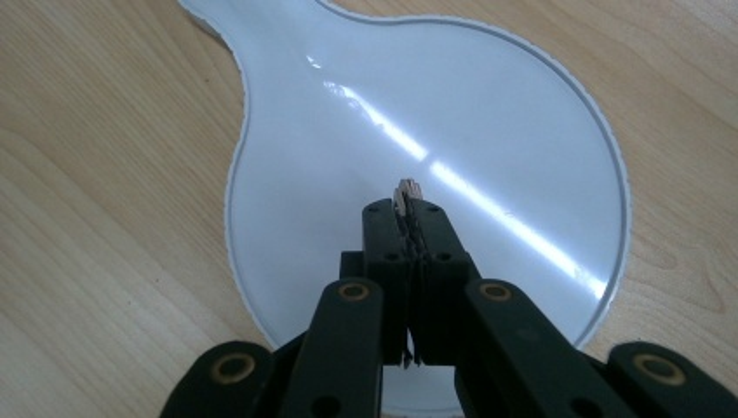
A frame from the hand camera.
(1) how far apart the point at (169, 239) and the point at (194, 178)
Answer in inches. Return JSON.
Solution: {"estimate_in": 1.3}
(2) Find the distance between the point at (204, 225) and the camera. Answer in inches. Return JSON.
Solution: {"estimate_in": 7.2}
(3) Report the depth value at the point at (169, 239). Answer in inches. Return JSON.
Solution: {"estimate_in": 7.3}
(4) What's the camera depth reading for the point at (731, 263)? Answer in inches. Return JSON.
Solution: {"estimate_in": 6.2}
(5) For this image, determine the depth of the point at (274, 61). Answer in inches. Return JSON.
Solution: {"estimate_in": 6.8}
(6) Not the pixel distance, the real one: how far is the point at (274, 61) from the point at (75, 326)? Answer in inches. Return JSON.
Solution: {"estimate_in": 6.4}
